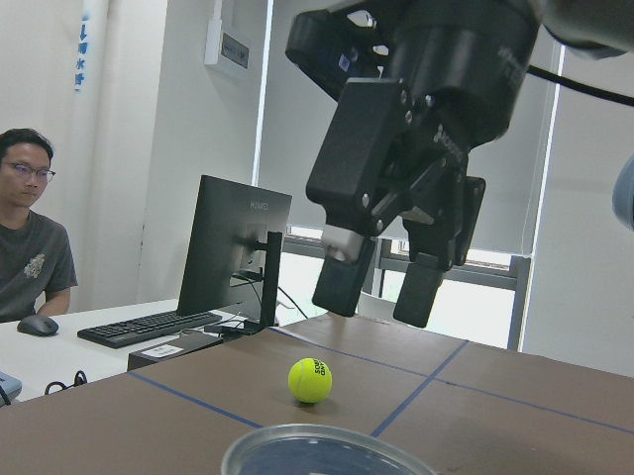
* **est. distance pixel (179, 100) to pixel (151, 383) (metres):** 2.0
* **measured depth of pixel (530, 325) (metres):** 2.3
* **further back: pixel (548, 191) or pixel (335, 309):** pixel (548, 191)
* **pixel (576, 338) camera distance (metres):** 2.2
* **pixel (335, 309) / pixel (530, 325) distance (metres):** 2.3
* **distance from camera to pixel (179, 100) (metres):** 2.4
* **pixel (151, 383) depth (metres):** 0.7
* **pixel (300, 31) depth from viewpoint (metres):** 0.3
